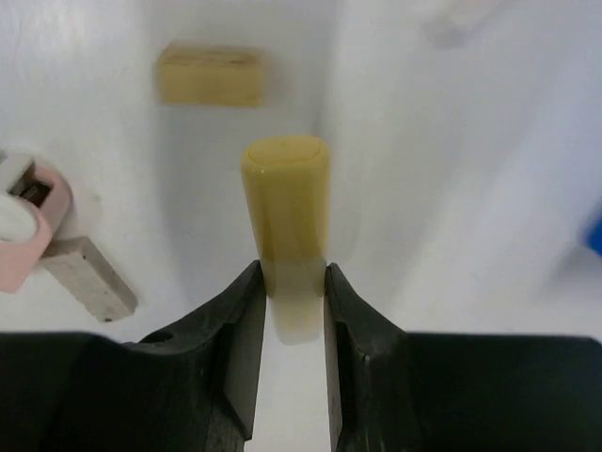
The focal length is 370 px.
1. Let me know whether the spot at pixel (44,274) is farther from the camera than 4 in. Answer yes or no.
Yes
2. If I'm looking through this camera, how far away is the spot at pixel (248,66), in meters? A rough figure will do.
0.12
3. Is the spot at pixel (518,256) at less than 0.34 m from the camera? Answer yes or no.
Yes
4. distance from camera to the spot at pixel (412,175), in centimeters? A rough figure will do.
17
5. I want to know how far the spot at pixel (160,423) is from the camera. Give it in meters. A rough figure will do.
0.05
